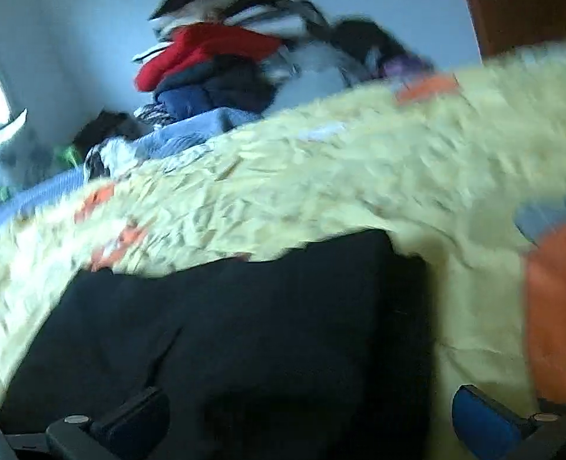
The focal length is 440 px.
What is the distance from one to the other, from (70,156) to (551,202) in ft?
8.18

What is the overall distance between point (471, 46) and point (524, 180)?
88.72 inches

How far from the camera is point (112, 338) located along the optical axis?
24.1cm

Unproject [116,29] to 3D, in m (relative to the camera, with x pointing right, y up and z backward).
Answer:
(-1.105, 1.354, -2.568)

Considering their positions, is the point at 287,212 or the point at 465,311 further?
the point at 287,212

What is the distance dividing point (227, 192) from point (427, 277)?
0.29m

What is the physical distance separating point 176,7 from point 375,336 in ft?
7.36

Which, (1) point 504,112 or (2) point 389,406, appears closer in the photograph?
(2) point 389,406

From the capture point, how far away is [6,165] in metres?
2.10

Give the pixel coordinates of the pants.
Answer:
(247, 342)

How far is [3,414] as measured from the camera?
7.82 inches

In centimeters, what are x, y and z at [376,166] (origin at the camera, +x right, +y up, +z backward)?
(7.8, 5.4, -36.5)

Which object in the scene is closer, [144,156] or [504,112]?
[504,112]

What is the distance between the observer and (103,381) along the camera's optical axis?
0.20 meters

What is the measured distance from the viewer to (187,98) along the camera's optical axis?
1.85 metres

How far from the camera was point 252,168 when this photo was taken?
1.643ft

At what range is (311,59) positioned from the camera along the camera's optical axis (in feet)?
6.49

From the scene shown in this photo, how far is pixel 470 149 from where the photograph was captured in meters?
0.33
